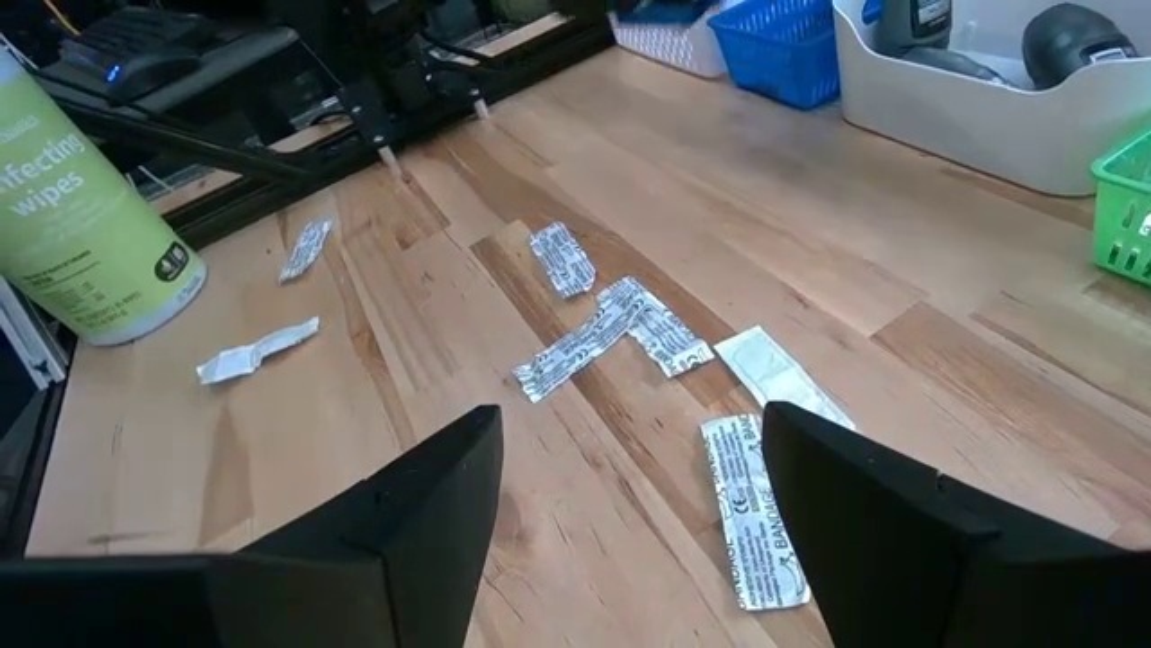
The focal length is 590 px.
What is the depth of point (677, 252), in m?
0.375
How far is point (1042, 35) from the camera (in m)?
0.368
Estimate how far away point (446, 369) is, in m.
0.354
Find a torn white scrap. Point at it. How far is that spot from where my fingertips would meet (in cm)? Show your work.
Where the fingertips would meet: pixel (643, 422), depth ≈ 10.9 cm
Torn white scrap: pixel (238, 360), depth ≈ 40.2 cm
Forward = object depth - fingertip depth = 40.2 - 10.9 = 29.3 cm
Right of the fingertips ≈ -25.2 cm
Down from the fingertips ≈ 0.8 cm
Total distance = sqrt(forward^2 + right^2 + down^2) = sqrt(29.3^2 + (-25.2)^2 + 0.8^2) = 38.7 cm
